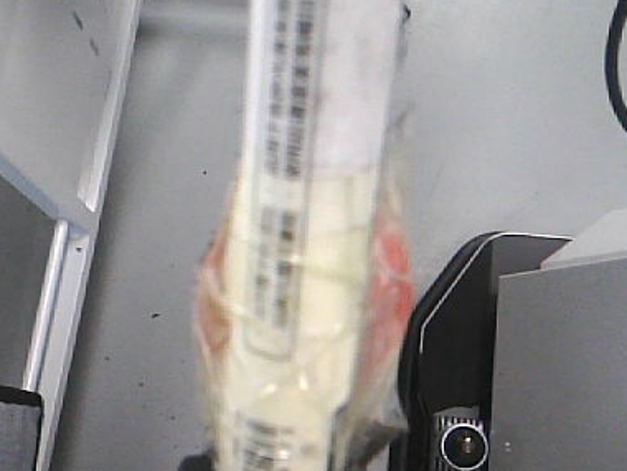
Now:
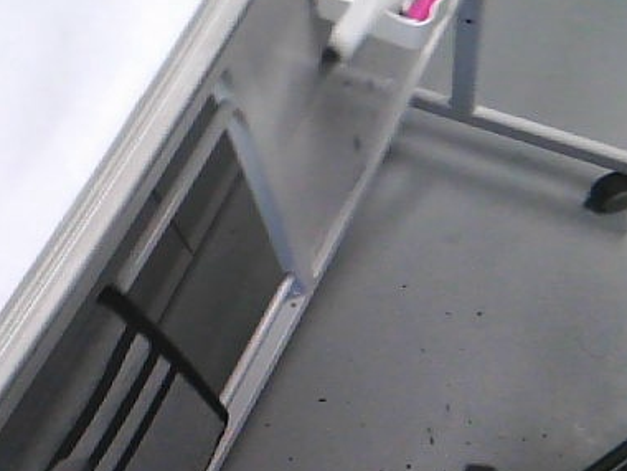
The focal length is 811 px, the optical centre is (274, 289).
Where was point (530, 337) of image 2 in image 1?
hidden
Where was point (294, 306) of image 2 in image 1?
[80, 249]
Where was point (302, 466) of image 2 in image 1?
[155, 385]
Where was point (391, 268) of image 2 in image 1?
[187, 156]
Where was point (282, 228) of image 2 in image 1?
[30, 177]
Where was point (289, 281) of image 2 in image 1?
[63, 228]
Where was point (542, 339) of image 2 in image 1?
hidden
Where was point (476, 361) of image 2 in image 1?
hidden
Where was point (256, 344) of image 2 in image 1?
[49, 304]
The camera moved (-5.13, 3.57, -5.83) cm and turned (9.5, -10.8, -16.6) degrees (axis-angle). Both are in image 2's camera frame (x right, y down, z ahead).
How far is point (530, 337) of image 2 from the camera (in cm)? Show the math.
Match in image 1: hidden, so can't triangulate
Estimated depth ≈ 111.4 cm
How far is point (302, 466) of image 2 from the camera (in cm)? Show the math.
Match in image 1: (155, 385)
Lens distortion: small
Without the rotation = (155, 385) rotated by (-9.5, 10.8, 16.6) degrees = (263, 505)
Disparity in x = 263 - 302 = -39 px
Pixels from centre = 263 - 274 = -11 px
Depth = (focal length · move right - pixels from centre · move ahead) / disparity = (811 · (-5.13) - (-11) · (-5.83)) / (-39) = (-4160.43 - 64.13) / (-39) = -4224.56 / (-39) = 108.3 cm
